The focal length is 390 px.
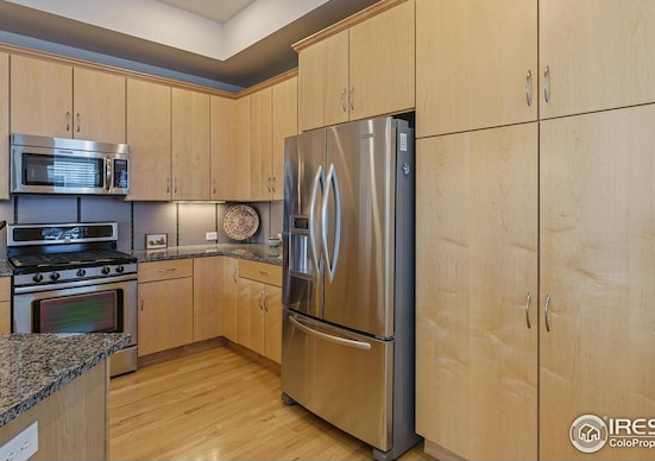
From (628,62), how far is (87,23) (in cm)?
341

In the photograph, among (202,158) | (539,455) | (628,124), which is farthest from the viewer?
(202,158)

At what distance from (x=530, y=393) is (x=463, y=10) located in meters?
1.75

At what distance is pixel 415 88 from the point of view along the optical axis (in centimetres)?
203

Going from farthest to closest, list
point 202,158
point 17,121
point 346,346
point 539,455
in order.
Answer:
point 202,158 → point 17,121 → point 346,346 → point 539,455

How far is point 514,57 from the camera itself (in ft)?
5.45

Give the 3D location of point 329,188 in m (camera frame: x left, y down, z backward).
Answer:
(-0.01, -0.24, -2.25)

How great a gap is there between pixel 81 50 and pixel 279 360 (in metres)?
3.17

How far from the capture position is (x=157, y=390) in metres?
2.93

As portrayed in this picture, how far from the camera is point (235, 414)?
8.48 feet

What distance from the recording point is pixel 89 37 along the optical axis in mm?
3215

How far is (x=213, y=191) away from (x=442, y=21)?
2699 mm

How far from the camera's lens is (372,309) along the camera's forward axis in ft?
6.74

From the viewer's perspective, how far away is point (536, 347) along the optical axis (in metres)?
1.64

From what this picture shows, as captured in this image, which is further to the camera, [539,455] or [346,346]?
[346,346]

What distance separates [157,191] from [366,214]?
232cm

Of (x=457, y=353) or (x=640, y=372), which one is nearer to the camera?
(x=640, y=372)

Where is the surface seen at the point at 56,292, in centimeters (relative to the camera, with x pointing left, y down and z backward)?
(191, 44, -283)

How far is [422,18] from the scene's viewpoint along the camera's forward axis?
1.98 m

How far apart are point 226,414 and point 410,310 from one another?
141 cm

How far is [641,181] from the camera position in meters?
1.36

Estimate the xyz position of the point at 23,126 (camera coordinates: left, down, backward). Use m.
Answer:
(2.22, -0.76, -2.90)

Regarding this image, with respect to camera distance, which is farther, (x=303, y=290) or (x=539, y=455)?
(x=303, y=290)
